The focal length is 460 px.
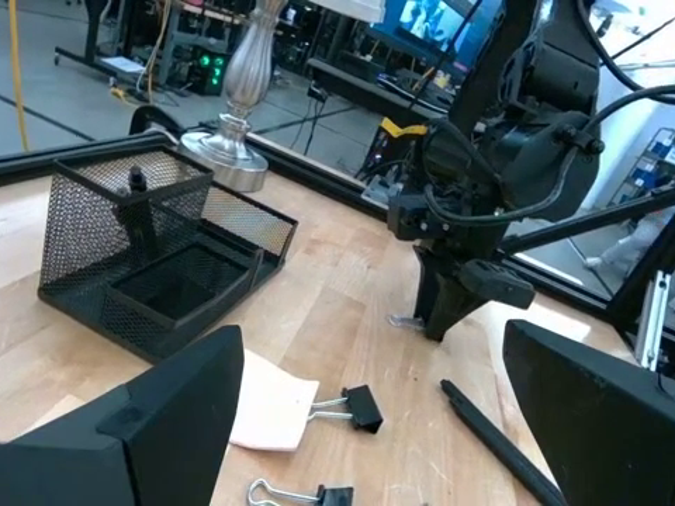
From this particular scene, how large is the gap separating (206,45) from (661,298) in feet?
12.44

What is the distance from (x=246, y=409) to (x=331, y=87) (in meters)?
1.24

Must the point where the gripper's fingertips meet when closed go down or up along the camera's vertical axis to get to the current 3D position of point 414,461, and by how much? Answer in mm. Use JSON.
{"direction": "down", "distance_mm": 120}

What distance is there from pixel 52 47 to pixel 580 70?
183.40 inches

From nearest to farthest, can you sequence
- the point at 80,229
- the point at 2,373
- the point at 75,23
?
the point at 2,373 < the point at 80,229 < the point at 75,23

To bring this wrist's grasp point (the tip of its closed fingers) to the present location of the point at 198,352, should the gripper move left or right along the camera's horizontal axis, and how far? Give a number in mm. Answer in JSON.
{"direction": "left", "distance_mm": 35}

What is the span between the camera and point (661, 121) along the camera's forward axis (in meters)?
3.72

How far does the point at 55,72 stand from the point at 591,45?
392.4 centimetres

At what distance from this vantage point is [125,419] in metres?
0.06

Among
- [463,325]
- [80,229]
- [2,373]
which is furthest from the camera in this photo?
[463,325]

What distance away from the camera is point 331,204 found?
2.291 ft

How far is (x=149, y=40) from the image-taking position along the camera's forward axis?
358.1cm

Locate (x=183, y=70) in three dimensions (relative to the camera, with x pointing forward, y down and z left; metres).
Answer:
(3.655, -1.472, 1.248)

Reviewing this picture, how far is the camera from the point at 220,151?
611 mm

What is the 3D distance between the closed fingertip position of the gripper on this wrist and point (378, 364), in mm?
288

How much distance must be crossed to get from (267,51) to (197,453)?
57.9 centimetres

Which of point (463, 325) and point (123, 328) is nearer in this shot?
point (123, 328)

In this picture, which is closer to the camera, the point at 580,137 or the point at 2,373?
the point at 2,373

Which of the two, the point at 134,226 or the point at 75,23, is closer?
the point at 134,226

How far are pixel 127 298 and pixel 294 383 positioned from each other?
0.13 m

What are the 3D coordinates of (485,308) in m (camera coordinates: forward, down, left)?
(0.577, 0.070, -0.187)

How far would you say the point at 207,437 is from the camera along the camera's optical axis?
8.2cm

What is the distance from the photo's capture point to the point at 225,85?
0.59 metres

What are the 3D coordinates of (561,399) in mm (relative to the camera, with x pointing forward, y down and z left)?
(85, 27, -42)

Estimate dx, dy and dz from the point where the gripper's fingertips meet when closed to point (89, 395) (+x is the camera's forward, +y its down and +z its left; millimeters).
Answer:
(142, 60, 148)

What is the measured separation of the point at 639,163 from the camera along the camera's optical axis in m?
3.89

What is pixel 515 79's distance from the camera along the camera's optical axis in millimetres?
413
